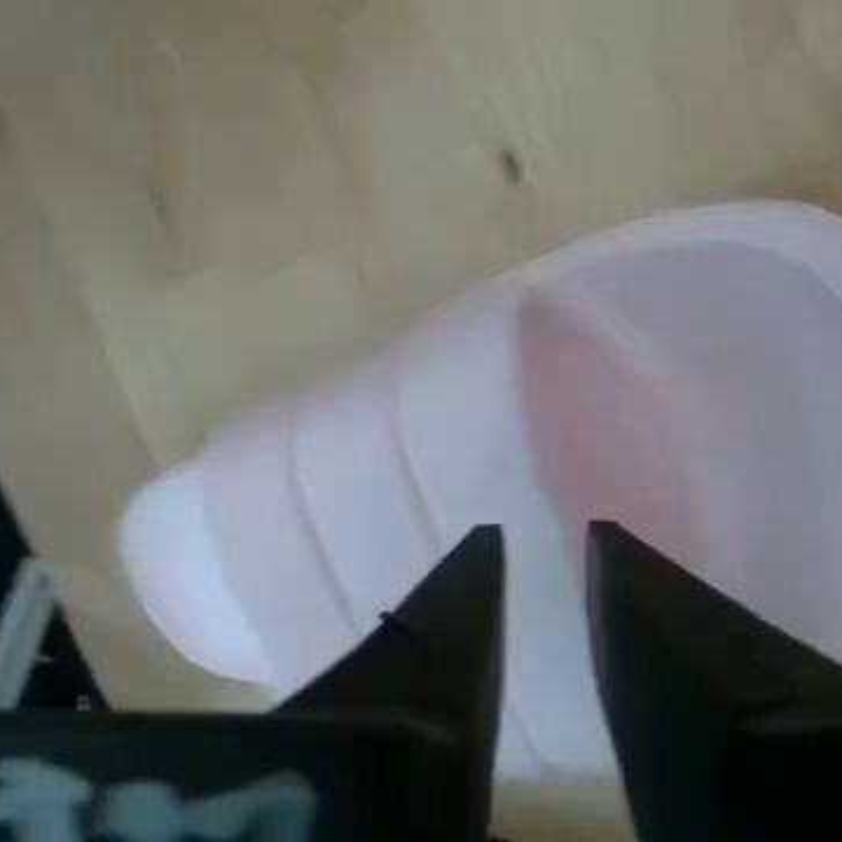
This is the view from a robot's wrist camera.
Prompt: To line the hand up with the pink slide seen at x=700, y=445, how far left or right, and how far up or down (cm)? A rough figure will do.
Response: You'd go 3 centimeters to the right and 0 centimeters up.

Prompt: how far forward must the claw go to be level with the pink slide seen at x=700, y=445
I need it in cm. A rough figure will do.
Response: 3 centimeters more.

